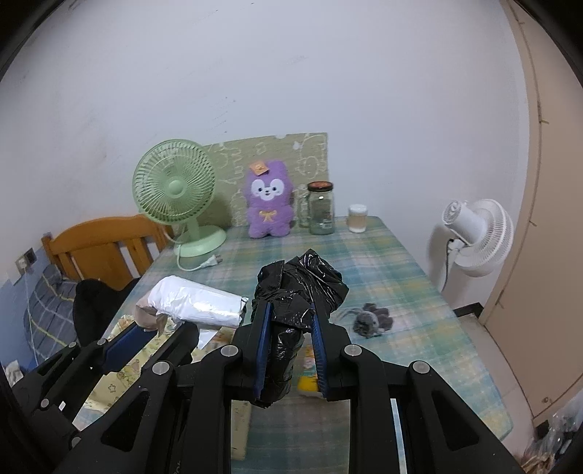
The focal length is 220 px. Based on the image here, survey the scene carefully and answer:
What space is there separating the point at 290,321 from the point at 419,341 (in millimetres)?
299

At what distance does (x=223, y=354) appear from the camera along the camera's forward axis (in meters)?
0.07

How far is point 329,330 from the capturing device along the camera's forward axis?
92 mm

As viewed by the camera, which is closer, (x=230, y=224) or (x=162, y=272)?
(x=162, y=272)

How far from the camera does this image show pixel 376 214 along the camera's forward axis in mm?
734

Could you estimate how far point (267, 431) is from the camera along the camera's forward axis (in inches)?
8.18

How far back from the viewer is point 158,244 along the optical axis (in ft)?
2.36

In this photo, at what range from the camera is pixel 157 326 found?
0.414ft

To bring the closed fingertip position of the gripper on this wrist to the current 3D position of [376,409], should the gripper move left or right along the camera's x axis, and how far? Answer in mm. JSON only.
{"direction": "right", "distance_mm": 24}

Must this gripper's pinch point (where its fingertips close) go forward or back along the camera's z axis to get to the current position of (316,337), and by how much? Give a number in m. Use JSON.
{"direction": "back", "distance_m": 0.041}

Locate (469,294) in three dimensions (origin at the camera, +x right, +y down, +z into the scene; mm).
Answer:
(1054, 255, 990)

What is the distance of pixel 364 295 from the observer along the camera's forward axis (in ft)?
1.34

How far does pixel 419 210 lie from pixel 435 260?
0.27 meters

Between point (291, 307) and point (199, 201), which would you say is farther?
point (199, 201)

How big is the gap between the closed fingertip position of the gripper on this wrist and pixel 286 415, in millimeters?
196

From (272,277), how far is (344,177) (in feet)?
2.02

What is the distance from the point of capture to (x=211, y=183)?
20.49 inches

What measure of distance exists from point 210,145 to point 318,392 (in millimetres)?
677

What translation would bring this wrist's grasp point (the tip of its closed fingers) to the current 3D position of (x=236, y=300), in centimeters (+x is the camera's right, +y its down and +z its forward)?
(-3.3, -0.6, 0.2)

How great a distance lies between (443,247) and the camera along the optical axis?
2.645 ft

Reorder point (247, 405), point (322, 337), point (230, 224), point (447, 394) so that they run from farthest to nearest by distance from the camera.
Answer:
point (230, 224)
point (247, 405)
point (322, 337)
point (447, 394)

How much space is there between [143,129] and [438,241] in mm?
1191

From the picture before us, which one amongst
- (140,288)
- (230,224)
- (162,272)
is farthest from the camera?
(230,224)

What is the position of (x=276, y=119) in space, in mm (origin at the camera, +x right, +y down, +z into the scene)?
(-40, -384, 576)

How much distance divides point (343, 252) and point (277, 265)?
0.42 metres

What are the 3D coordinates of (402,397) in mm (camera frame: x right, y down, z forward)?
(42, 54, 63)

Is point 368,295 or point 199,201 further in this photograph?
point 199,201
